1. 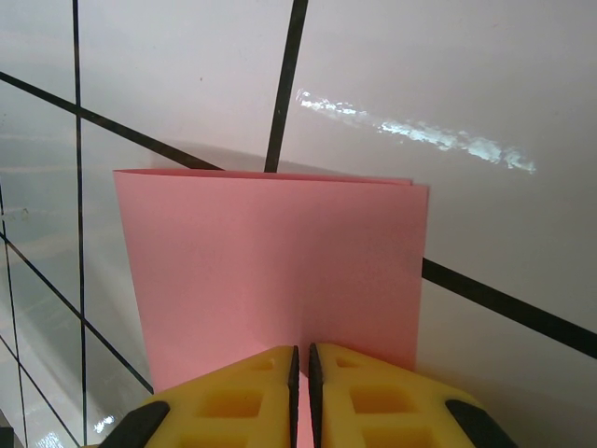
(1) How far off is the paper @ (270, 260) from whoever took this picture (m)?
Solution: Close to 0.092 m.
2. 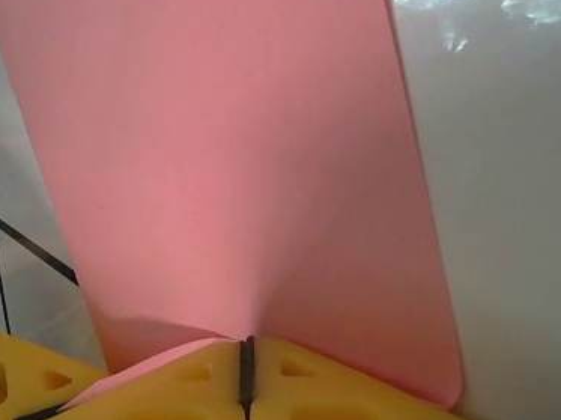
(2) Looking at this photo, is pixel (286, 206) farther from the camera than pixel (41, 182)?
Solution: no
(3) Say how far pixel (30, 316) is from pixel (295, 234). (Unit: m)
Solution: Just about 0.129 m.
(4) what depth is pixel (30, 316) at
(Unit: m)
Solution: About 0.182 m from the camera.
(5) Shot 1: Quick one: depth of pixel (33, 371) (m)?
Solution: 0.250 m.
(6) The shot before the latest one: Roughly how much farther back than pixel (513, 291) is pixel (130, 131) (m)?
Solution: 0.059 m.
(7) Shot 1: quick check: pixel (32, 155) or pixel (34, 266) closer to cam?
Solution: Pixel (32, 155).
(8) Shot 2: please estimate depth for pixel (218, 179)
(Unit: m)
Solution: It's roughly 0.093 m from the lens.
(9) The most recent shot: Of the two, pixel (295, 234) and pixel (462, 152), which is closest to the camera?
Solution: The nearer one is pixel (462, 152).
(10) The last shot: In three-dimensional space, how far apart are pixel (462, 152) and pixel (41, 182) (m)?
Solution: I get 0.116 m.
